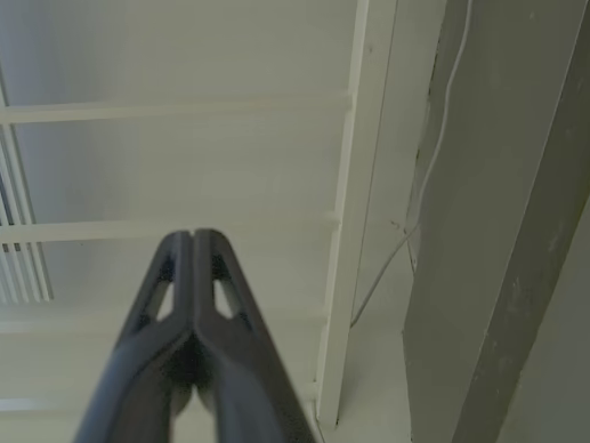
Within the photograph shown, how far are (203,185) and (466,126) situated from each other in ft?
1.735

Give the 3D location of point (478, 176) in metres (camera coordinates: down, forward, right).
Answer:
(-0.057, 0.761, 0.225)

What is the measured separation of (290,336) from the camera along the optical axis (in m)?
1.135

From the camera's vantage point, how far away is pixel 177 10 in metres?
0.918

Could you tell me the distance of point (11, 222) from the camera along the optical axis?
1014 mm

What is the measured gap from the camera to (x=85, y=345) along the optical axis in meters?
1.053

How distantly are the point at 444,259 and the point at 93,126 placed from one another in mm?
634

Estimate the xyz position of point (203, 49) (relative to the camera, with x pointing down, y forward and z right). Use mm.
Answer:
(-304, 968, -160)

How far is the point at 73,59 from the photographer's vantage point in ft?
2.992

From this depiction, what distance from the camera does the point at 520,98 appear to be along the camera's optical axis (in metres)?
0.709

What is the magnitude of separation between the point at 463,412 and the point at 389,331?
0.957ft

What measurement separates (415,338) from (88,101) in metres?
0.680

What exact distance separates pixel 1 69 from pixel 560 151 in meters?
0.842

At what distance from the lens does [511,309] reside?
0.832 m

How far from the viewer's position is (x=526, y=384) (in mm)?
822

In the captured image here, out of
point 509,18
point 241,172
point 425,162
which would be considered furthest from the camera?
point 241,172

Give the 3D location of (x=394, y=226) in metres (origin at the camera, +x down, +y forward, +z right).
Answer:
(0.009, 1.007, 0.163)

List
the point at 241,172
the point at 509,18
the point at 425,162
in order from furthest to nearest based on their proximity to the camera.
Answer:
the point at 241,172
the point at 425,162
the point at 509,18

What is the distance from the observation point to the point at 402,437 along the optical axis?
3.851 ft

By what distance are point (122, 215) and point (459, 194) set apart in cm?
63.8

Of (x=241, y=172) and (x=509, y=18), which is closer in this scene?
(x=509, y=18)

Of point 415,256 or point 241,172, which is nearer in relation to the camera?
point 415,256

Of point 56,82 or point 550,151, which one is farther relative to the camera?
point 56,82
